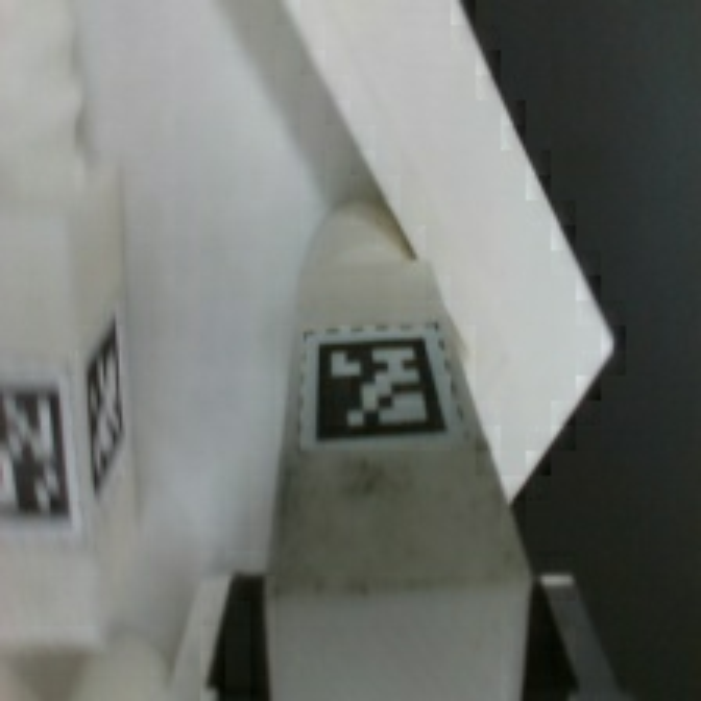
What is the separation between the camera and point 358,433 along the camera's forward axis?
0.242 feet

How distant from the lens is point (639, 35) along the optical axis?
137 millimetres

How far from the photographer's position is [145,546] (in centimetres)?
16.0

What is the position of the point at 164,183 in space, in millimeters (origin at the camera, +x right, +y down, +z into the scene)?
(-52, -25, 136)

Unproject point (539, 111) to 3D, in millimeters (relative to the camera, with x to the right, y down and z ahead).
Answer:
(52, -37, 140)

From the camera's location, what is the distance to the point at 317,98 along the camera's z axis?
0.13m

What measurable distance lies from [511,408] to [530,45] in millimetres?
56

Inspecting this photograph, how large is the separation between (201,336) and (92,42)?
5.1cm

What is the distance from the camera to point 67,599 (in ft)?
0.42

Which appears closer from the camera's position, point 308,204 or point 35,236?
point 35,236

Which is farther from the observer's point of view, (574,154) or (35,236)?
(574,154)

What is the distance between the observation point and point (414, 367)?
8.4 centimetres

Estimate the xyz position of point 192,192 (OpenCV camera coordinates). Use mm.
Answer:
(-45, -24, 137)

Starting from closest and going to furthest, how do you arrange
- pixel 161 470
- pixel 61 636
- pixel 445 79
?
pixel 445 79 → pixel 61 636 → pixel 161 470

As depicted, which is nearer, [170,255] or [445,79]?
[445,79]

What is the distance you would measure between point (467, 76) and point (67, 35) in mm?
91

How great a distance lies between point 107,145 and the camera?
0.13 m

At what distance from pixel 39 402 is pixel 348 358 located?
0.08 metres

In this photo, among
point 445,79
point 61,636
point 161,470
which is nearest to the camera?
point 445,79

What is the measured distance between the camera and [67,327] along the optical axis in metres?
0.11

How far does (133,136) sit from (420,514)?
0.11 metres

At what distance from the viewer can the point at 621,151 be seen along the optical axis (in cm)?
14.4
